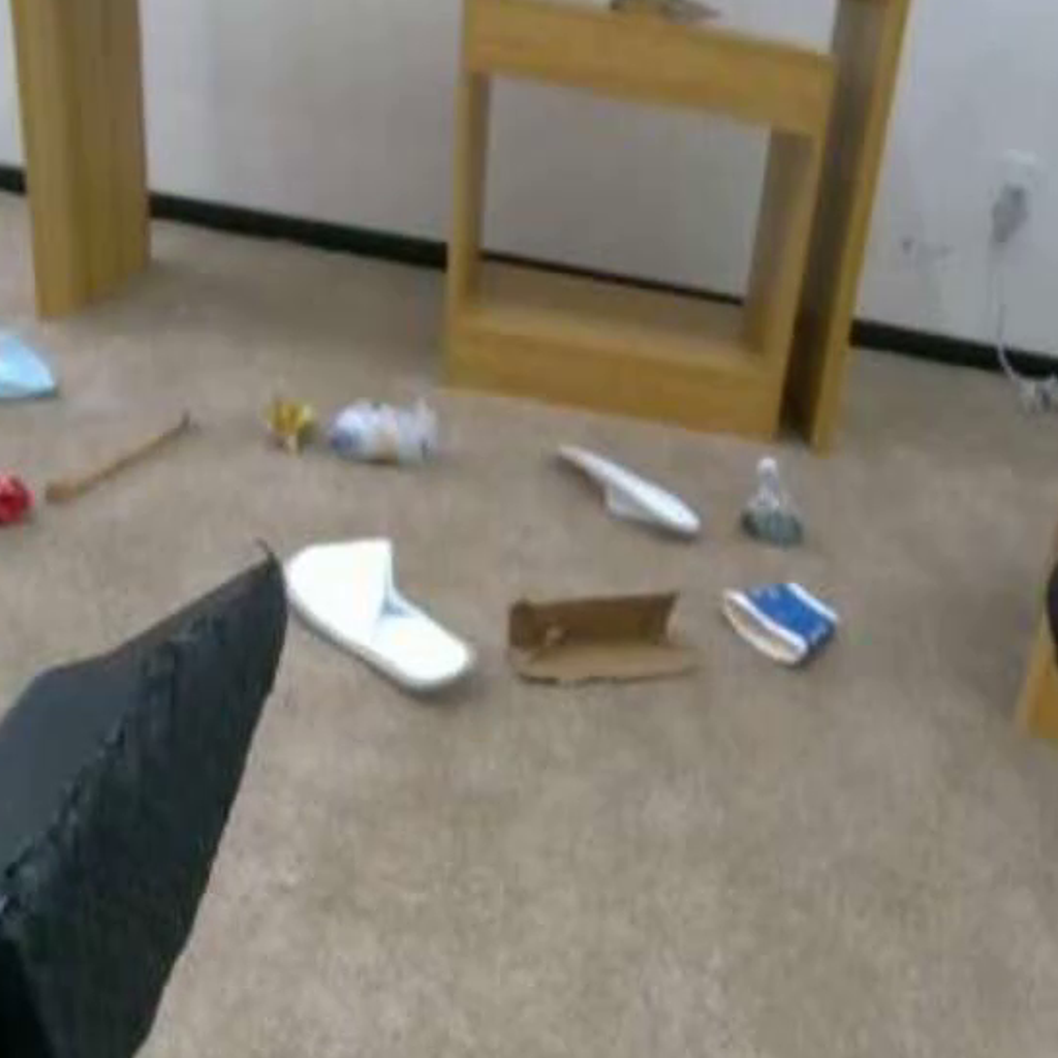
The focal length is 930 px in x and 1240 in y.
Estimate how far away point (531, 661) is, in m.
1.002
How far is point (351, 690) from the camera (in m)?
0.935
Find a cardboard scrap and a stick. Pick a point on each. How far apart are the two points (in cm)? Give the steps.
Cardboard scrap: pixel (570, 640), depth: about 103.3 cm
Stick: pixel (61, 489), depth: about 113.0 cm
Gap in the image plane: about 64.1 cm
Depth gap = 113.0 - 103.3 = 9.7 cm
Straight-line distance = sqrt(gap in the image plane^2 + depth gap^2) = sqrt(64.1^2 + 9.7^2) = 64.8 cm
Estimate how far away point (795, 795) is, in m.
0.917
